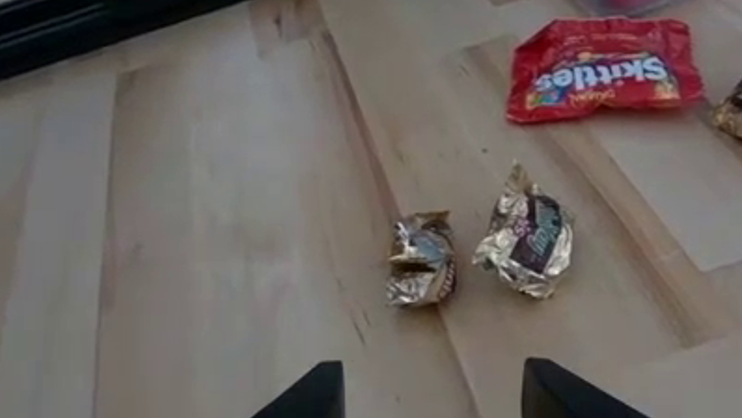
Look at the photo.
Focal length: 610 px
The gripper's maximum opening is 1.5 cm. Is the gold-and-dark wrapper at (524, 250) narrow enough to go between the fingers? Write 1 for yes and 0 for no.
0
Imagine sliding the red candy packet at (593, 64) to where the gold-and-dark wrapper at (524, 250) is: how far left/right, up/down and forward/back does it go, by the camera's axes?
Left: 5.0 cm / down: 9.0 cm / back: 6.4 cm
